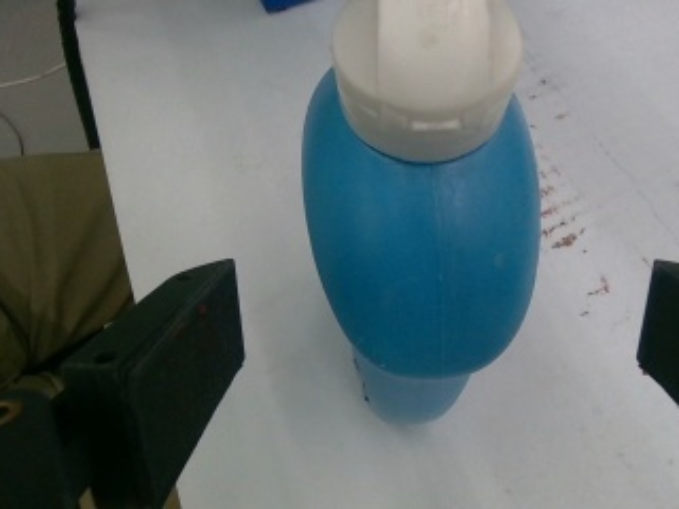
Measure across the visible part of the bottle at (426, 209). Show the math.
Real span ≈ 4.8 cm
Endpoints: (306, 215), (537, 204)
Span in pixels = √((537 - 306)² + (215 - 204)²) = 231 px
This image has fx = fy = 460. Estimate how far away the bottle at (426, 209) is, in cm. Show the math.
Depth = focal length × real span / span in pixels = 460 × 4.8 / 231 = 9.6 cm
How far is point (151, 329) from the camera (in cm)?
6.9
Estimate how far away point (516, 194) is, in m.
0.09
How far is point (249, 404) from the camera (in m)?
0.23
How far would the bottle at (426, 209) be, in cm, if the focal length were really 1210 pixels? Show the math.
Depth = focal length × real span / span in pixels = 1210 × 4.8 / 231 = 25.1 cm
